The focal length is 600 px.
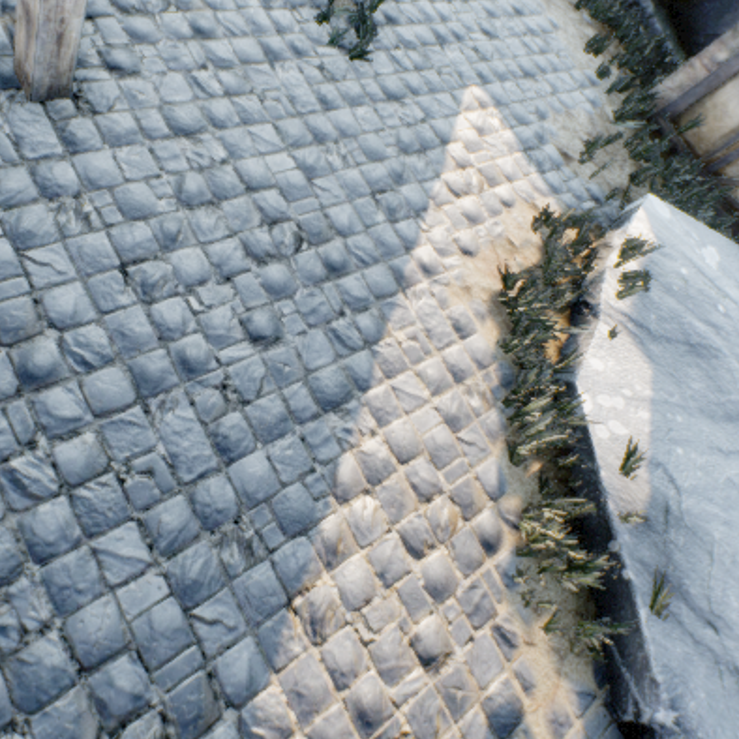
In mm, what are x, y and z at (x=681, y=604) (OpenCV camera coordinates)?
(1852, 1408, 4075)

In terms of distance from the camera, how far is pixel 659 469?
452cm

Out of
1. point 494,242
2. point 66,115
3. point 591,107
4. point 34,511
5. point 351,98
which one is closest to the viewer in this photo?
point 34,511

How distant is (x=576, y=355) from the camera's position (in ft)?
15.3

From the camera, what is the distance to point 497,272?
4856mm

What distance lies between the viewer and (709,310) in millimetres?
5457

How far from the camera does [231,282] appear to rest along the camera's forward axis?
3522 mm

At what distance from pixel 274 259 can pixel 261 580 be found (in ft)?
6.21

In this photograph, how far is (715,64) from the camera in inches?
256

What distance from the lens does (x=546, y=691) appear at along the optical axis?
3805mm

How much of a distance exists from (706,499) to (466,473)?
1.79 meters

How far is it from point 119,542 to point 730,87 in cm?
712

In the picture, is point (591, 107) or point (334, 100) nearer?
point (334, 100)

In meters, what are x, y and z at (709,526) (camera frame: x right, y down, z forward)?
(2.23, 1.02, 4.48)

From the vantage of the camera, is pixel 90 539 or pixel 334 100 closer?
pixel 90 539

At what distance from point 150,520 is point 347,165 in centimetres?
286

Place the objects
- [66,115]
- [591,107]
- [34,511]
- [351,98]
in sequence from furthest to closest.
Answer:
[591,107]
[351,98]
[66,115]
[34,511]

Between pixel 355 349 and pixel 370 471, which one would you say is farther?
pixel 355 349

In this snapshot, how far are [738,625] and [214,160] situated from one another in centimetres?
437

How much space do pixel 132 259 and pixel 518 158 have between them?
3777mm

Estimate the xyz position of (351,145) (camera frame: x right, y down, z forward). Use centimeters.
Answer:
(-16, -171, 447)

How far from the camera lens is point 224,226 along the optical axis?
3621mm

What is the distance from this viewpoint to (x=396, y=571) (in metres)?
3.51
